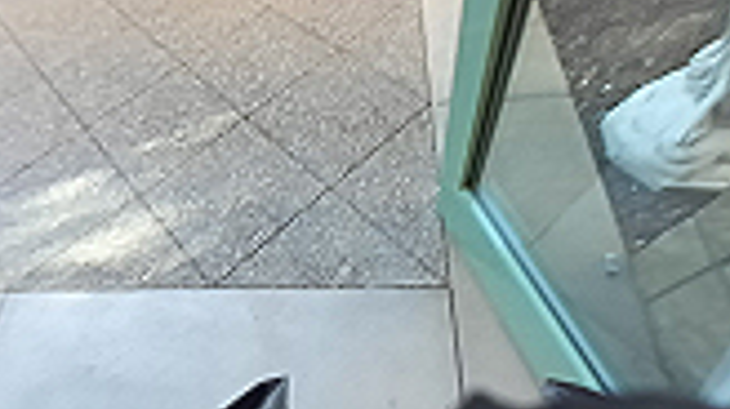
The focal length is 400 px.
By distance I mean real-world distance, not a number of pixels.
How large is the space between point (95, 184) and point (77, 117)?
31.3cm

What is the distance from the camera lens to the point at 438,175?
1151mm

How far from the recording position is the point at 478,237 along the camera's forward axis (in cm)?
90.8

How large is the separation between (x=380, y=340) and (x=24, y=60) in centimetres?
169.1

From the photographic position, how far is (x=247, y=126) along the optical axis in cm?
128.1

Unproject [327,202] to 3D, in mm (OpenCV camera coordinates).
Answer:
(-107, -6, 1140)

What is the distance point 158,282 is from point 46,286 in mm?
306

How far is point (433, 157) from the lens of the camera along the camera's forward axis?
1.181 meters

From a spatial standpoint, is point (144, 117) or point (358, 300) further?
point (144, 117)

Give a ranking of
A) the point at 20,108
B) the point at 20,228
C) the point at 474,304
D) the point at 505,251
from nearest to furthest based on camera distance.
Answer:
the point at 505,251 → the point at 474,304 → the point at 20,228 → the point at 20,108

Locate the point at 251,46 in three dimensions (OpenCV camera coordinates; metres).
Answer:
(-0.415, -0.580, 1.469)

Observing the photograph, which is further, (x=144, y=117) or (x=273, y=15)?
(x=273, y=15)

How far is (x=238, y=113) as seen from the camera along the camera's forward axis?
1.306 metres

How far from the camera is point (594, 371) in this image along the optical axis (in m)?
0.691

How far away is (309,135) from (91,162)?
68.8cm

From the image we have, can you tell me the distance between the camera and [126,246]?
108.8cm

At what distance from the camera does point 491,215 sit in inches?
33.27

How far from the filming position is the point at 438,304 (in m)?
0.961

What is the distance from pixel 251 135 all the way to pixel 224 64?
0.364 meters

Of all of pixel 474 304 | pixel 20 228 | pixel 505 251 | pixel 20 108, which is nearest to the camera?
pixel 505 251

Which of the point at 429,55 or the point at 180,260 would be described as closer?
the point at 180,260

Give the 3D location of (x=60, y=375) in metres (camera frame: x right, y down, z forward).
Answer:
(-0.718, 0.405, 0.942)

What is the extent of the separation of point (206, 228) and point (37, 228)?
50.1cm
